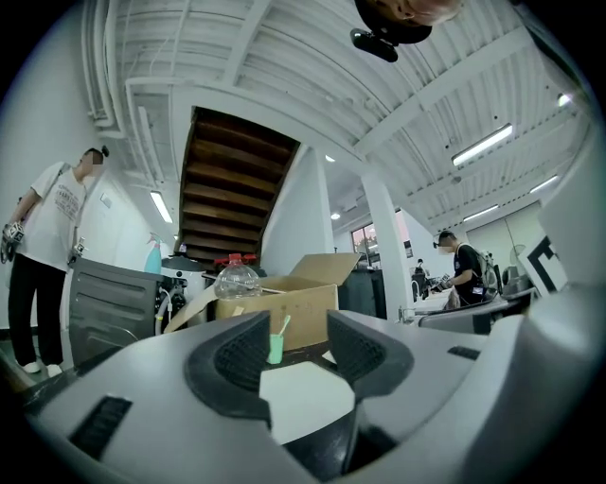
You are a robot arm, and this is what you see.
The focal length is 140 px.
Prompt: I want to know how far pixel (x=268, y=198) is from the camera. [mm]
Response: 1980mm

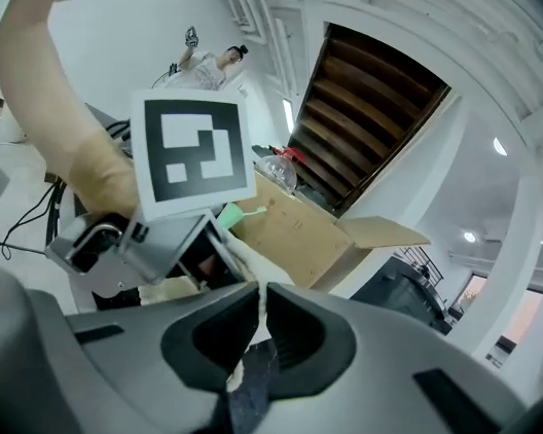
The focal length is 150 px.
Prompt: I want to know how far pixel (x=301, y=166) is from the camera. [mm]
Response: 2537mm

